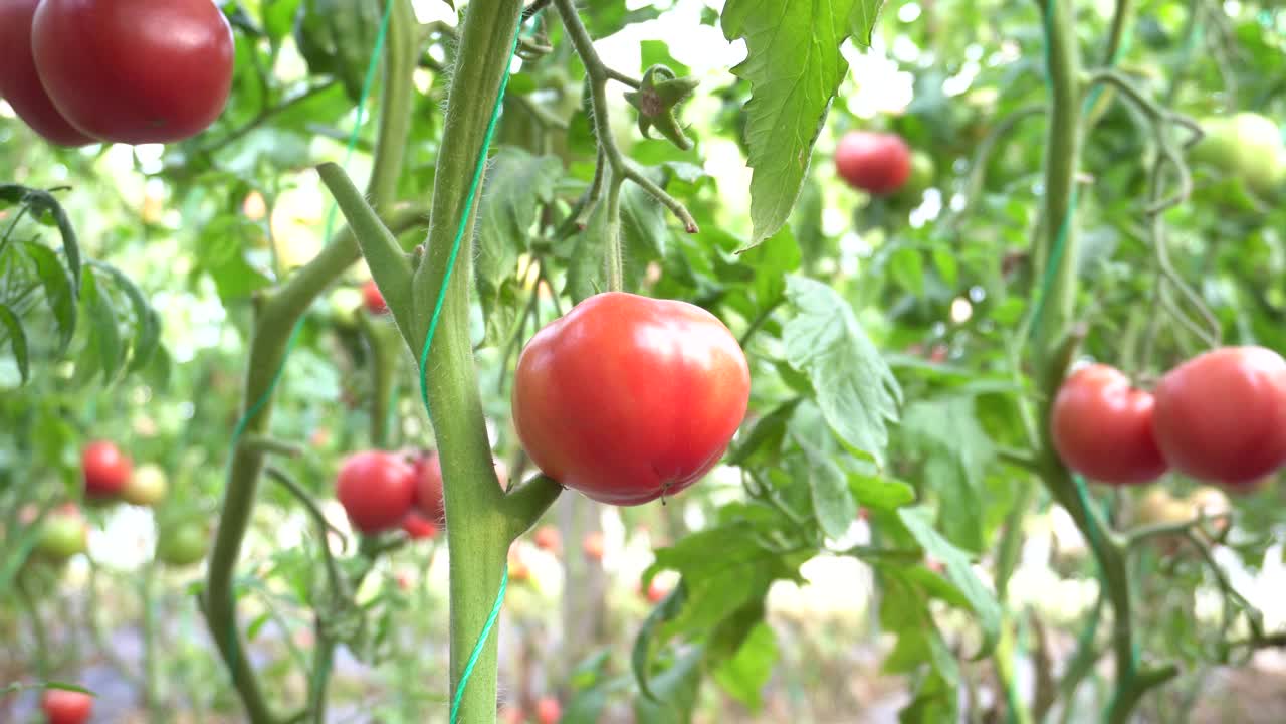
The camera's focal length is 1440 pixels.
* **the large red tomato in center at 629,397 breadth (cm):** 8
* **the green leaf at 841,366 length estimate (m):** 0.09
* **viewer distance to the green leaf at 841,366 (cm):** 66
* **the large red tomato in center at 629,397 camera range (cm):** 50
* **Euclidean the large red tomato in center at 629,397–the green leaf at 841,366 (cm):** 18
